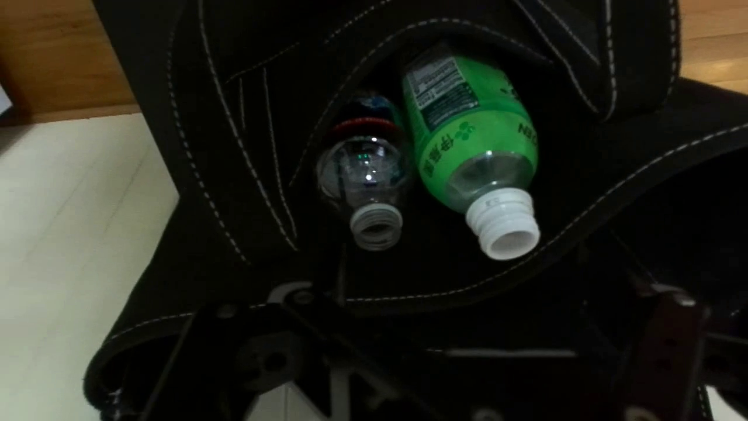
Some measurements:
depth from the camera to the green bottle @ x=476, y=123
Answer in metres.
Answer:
approx. 0.210 m
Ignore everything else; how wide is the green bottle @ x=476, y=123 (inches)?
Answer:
approx. 2.4 in
